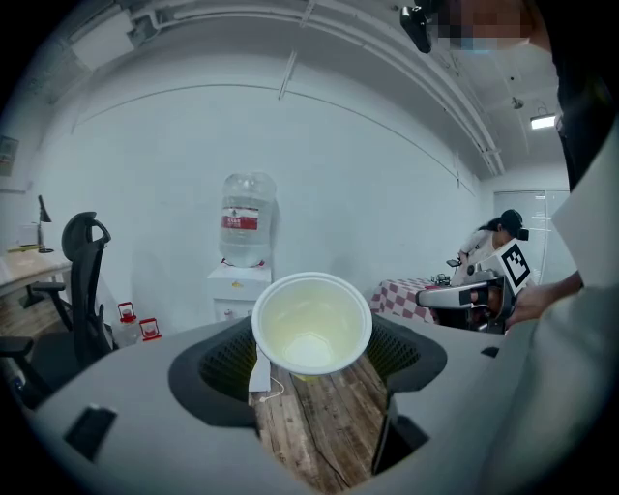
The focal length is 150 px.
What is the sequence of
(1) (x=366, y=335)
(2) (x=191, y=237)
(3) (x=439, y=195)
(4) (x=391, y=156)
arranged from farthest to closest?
(3) (x=439, y=195), (4) (x=391, y=156), (2) (x=191, y=237), (1) (x=366, y=335)

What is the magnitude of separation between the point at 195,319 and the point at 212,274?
0.54 metres

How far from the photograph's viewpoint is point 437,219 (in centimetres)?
129.3

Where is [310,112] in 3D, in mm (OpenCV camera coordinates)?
(3, -963, 823)

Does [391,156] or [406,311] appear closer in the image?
[406,311]

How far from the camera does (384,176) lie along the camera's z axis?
1040 millimetres

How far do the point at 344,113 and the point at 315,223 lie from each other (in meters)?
0.93

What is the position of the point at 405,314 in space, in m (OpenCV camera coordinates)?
(0.637, 0.452, 0.826)

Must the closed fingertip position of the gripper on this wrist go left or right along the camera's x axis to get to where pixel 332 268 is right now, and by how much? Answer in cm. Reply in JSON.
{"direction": "right", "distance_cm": 14.4}

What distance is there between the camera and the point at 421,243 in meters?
1.24

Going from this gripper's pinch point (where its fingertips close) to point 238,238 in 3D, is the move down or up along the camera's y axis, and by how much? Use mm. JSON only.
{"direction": "up", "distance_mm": 93}

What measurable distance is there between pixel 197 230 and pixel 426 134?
2.35m

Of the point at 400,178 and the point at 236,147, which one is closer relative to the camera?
the point at 236,147

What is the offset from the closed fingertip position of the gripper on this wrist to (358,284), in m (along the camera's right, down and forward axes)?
(0.366, 0.240, 0.981)

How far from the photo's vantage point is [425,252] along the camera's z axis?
4.180 ft

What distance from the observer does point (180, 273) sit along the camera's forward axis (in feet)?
2.38

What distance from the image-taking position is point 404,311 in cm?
84.1

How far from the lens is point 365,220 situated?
3.388 ft

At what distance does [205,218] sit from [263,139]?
0.60 metres

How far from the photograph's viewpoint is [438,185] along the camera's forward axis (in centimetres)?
126.1

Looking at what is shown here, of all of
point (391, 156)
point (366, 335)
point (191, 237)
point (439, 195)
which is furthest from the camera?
point (439, 195)

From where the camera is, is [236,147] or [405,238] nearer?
[236,147]

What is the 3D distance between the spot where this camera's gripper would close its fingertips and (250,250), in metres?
0.62

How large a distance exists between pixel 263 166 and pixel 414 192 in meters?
1.30

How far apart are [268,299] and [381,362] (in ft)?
0.25

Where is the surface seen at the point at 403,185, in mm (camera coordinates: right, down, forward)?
(822, -550, 1104)

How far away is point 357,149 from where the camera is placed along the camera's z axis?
953 millimetres
